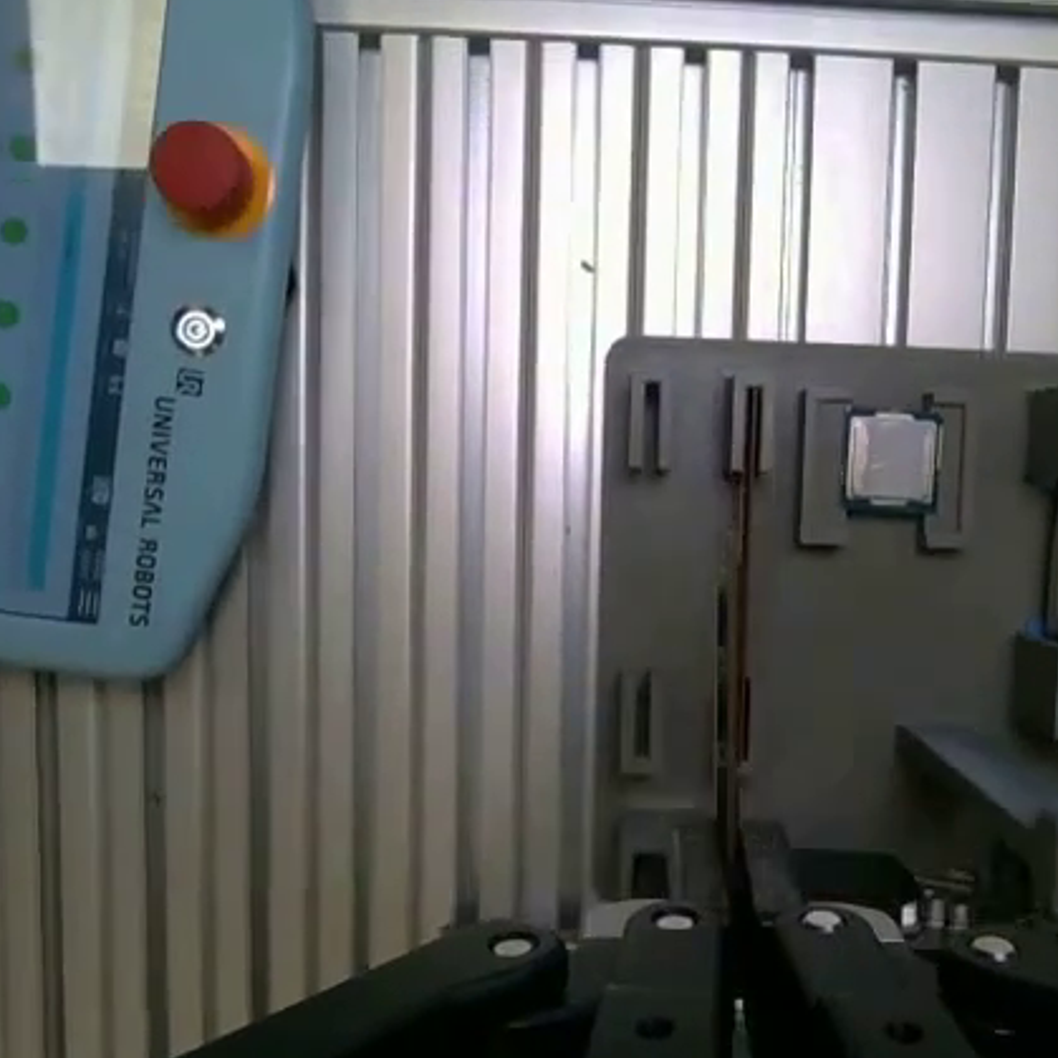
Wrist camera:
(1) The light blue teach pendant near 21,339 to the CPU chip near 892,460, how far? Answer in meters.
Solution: Best guess: 0.306 meters.
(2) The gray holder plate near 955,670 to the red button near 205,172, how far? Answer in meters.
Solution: Best guess: 0.314 meters.
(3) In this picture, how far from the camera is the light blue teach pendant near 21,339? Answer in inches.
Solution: I'd say 13.2 inches.
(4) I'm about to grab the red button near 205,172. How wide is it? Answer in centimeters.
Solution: The red button near 205,172: about 3.9 centimeters.
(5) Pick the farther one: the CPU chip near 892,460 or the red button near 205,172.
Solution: The CPU chip is further away.
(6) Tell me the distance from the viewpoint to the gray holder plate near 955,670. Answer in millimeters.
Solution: About 384 millimeters from the camera.
